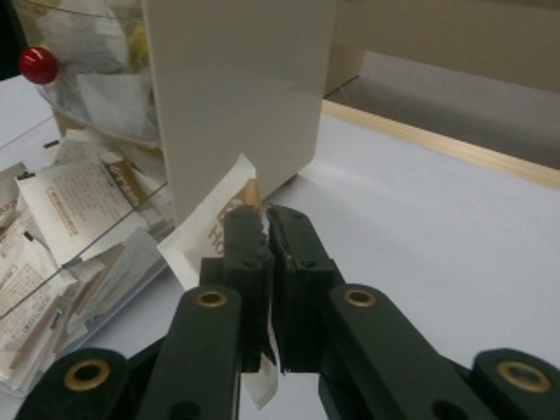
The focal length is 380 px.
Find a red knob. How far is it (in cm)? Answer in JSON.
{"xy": [37, 63], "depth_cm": 17.7}
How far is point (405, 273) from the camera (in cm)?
25.3
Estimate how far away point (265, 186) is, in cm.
27.7
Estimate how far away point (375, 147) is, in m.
0.365
